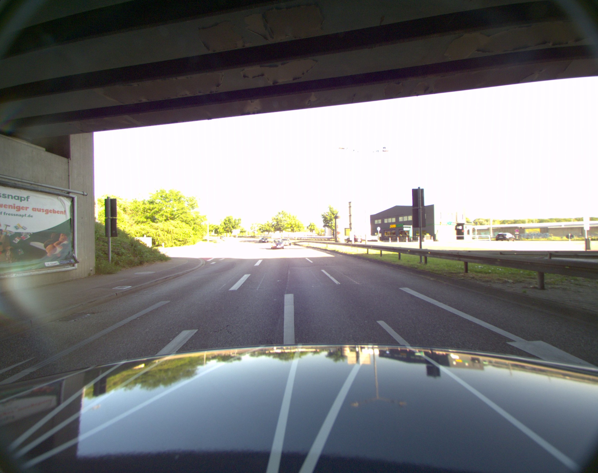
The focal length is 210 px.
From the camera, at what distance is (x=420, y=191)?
9538 mm

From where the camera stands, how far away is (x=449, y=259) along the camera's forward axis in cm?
704

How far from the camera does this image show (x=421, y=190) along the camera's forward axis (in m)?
9.81

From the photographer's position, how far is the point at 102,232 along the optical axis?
1198cm

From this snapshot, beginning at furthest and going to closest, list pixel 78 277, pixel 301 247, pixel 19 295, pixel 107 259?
pixel 301 247 > pixel 107 259 > pixel 78 277 > pixel 19 295

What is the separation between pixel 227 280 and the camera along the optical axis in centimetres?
873

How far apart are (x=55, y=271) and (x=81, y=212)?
2.33m

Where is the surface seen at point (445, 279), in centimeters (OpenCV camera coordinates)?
(468, 130, 675)

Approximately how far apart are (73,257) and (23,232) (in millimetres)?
1560

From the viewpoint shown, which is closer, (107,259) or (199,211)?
(107,259)

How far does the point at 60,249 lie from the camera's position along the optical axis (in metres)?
7.31

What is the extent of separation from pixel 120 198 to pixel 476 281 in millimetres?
94927

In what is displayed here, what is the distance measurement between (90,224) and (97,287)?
301 cm

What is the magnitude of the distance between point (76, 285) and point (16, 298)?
157 centimetres

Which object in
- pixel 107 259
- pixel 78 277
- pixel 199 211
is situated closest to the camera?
pixel 78 277

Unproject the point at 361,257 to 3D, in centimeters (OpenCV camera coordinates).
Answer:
(411, 122, 1403)

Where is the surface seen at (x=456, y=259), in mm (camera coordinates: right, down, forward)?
(5119, 691, 6877)

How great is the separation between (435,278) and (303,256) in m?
12.1

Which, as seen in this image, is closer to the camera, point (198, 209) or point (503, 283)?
point (503, 283)

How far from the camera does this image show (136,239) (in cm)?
1626

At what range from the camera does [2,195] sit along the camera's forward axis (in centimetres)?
591

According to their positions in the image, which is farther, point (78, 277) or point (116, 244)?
point (116, 244)

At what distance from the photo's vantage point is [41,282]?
6851 millimetres
